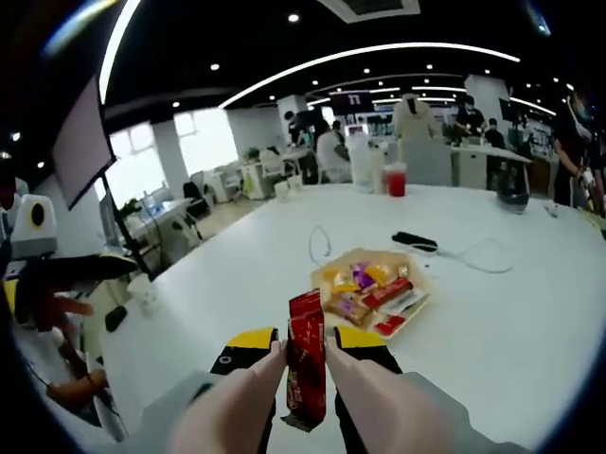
range delta the spot at (169, 302) minus the spot at (408, 326) ... 158 mm.
the spot at (448, 172)/the spot at (256, 325) farther from lens ... The spot at (448, 172).
camera range to the spot at (271, 100) ... 5293 mm.
sensor-to-spot at (276, 296) distance ... 382 mm.
the spot at (271, 100) / the spot at (169, 302) distance ... 6652 mm.
estimated depth of the spot at (261, 203) ... 3727 mm.
